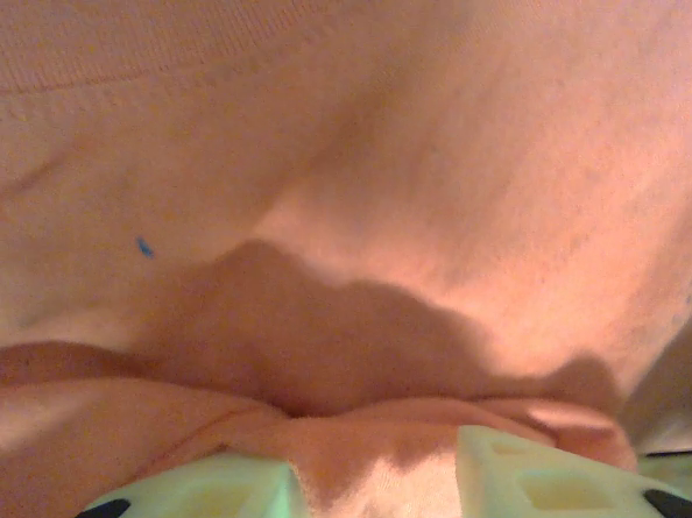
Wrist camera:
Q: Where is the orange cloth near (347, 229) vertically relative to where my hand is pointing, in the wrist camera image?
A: up by 1.5 inches
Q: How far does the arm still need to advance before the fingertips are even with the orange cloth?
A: 1.1 inches
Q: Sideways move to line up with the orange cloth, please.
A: left by 0.3 inches
